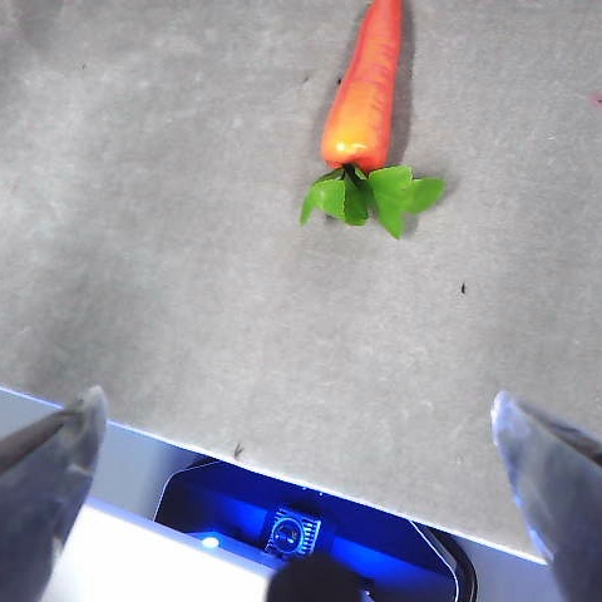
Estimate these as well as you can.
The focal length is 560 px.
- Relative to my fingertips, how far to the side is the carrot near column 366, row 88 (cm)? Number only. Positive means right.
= 3.7
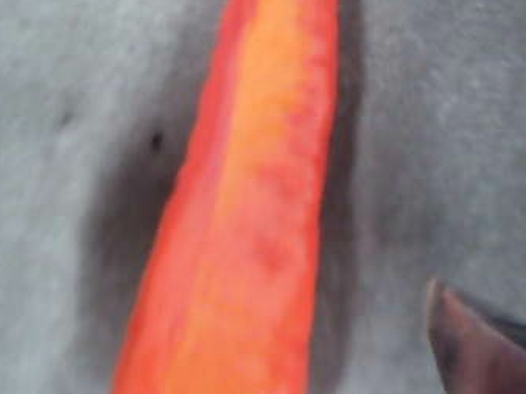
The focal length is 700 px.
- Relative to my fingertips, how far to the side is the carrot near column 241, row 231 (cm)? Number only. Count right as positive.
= 1.0
